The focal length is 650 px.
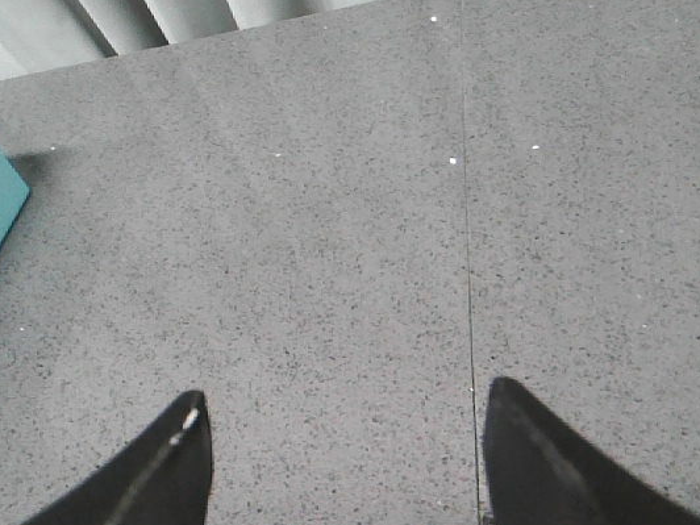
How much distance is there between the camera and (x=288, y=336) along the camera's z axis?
16.77 inches

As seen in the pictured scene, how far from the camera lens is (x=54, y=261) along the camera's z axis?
0.537m

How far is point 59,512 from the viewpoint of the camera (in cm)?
7.5

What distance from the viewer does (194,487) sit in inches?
3.86

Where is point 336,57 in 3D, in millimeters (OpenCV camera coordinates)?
(-13, -189, 597)

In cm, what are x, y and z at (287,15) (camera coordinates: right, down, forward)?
(-6.6, -26.0, 68.1)

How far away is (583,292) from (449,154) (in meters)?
0.153

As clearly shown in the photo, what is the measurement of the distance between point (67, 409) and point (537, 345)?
31.1 centimetres

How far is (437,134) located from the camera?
1.639 ft

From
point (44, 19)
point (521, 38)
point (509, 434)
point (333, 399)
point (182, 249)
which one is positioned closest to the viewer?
point (509, 434)

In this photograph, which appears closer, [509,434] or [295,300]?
[509,434]

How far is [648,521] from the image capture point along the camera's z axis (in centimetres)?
7.1

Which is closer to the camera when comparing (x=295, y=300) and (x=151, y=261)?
(x=295, y=300)

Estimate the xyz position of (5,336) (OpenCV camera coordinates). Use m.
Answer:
(-0.264, 0.056, 0.500)

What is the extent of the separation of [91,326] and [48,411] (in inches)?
2.61

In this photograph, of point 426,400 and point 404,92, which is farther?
point 404,92

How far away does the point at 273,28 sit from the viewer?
658 mm

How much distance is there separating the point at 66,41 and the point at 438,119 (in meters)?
0.451

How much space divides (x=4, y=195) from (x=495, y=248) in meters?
0.426

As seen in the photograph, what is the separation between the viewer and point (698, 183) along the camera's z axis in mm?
407

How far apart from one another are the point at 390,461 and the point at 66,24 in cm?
59.9

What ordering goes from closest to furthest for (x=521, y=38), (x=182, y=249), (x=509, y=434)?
(x=509, y=434) < (x=182, y=249) < (x=521, y=38)

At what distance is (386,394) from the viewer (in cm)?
38.2
